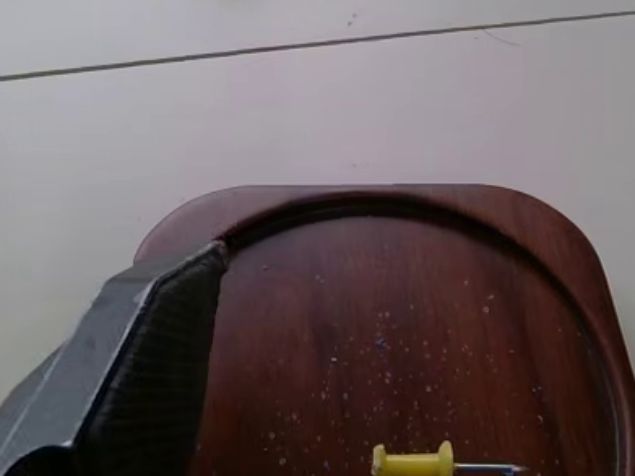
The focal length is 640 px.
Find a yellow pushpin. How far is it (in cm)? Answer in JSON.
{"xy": [416, 463], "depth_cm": 11.1}
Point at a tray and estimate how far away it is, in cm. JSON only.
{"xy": [562, 255], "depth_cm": 13.5}
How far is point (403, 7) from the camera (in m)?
0.209
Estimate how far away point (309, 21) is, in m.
0.202
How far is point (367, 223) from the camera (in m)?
0.141
